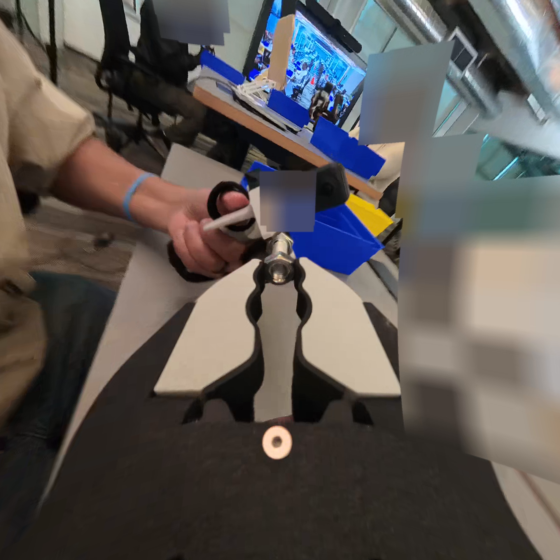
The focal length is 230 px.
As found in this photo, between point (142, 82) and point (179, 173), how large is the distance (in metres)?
1.759

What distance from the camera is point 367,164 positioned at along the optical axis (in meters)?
1.011

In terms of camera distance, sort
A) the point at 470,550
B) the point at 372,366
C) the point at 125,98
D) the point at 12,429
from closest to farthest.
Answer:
the point at 470,550 → the point at 372,366 → the point at 12,429 → the point at 125,98

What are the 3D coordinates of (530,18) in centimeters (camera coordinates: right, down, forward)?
(281.6, -294.0, 263.9)

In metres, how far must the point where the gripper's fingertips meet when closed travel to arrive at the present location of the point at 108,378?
0.176

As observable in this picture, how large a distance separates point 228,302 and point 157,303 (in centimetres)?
21.0

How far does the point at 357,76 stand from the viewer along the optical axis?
3.329 metres

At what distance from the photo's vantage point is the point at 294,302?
1.295 ft

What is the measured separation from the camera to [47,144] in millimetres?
283

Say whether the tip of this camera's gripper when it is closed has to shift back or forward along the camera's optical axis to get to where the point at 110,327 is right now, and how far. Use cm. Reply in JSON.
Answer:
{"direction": "forward", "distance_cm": 8.0}

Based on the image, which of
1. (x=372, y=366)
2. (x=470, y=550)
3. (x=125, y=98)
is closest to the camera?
(x=470, y=550)

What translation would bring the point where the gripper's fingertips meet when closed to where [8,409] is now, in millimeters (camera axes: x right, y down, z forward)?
(-274, 140, 94)

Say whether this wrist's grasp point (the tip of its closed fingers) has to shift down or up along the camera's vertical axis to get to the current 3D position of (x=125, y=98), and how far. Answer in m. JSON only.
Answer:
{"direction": "up", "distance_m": 1.316}

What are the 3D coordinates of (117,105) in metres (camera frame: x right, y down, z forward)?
(-1.777, -1.910, 2.567)

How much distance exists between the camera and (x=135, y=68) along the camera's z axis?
5.281ft

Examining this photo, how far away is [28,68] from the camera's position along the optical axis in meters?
0.250

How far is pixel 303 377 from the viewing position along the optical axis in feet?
0.235

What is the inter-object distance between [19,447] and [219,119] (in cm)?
89.6

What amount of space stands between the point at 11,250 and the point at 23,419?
0.601ft

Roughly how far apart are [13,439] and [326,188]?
417 millimetres

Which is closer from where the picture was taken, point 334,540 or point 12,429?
point 334,540

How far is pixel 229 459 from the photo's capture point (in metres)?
0.047

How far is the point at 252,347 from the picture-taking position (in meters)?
0.075

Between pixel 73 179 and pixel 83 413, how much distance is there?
29.6 centimetres

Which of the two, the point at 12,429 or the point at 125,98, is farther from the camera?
the point at 125,98

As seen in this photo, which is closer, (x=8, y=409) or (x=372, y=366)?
(x=372, y=366)

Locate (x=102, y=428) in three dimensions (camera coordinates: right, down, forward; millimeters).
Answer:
(-42, 35, 55)
